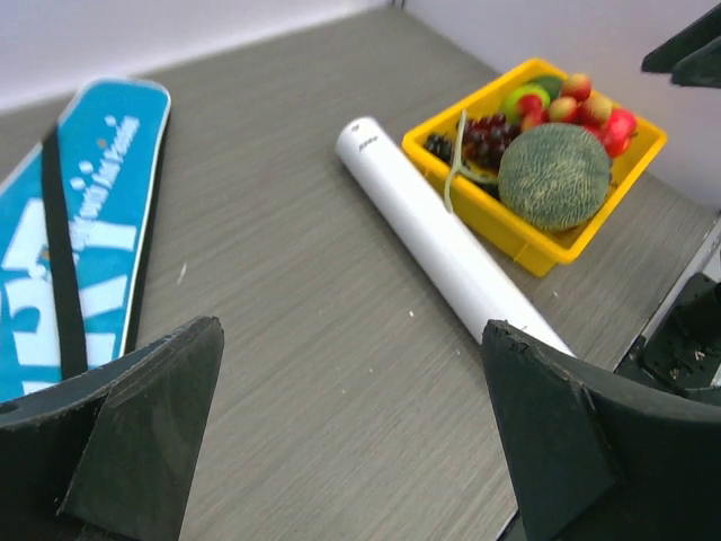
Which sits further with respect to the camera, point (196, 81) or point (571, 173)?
point (196, 81)

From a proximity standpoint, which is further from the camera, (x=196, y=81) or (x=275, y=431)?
(x=196, y=81)

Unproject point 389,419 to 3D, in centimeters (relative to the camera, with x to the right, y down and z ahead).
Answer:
(2.5, 13.3, 40.0)

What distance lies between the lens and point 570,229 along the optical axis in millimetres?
544

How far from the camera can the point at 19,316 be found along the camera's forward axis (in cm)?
35.9

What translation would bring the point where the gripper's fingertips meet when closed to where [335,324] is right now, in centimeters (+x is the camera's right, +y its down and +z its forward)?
(-2.3, 3.3, 29.6)

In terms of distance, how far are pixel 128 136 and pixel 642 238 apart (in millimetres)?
675

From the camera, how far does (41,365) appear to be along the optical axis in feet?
1.122

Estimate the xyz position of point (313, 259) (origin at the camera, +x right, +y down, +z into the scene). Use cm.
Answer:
(-5.3, -1.5, 48.7)

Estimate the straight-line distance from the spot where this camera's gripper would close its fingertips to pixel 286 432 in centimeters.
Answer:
26.3

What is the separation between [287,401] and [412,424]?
0.115 meters

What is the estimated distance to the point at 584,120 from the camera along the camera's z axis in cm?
57.3

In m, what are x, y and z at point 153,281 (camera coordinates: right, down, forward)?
(-0.205, 0.008, 0.435)

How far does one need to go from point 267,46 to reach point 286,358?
0.550 metres

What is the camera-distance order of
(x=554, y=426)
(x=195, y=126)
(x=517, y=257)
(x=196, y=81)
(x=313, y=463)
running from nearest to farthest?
(x=554, y=426) → (x=313, y=463) → (x=517, y=257) → (x=195, y=126) → (x=196, y=81)

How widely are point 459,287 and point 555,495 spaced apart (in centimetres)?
35.6

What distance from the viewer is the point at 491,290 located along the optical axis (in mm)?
428

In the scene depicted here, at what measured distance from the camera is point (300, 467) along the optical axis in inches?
14.27

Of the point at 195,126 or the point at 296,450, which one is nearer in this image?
the point at 296,450

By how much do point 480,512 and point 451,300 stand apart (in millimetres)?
195

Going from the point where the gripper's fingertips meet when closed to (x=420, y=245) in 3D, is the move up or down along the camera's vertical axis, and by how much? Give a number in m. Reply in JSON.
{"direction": "up", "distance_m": 0.048}

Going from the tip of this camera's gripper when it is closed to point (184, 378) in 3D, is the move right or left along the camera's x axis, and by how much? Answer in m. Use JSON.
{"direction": "left", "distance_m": 0.044}

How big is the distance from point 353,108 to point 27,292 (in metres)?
0.477

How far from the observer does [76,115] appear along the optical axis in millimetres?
496

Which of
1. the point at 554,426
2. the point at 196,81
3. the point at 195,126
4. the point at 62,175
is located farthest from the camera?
the point at 196,81

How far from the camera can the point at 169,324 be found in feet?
1.352

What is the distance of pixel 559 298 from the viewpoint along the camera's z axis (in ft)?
1.710
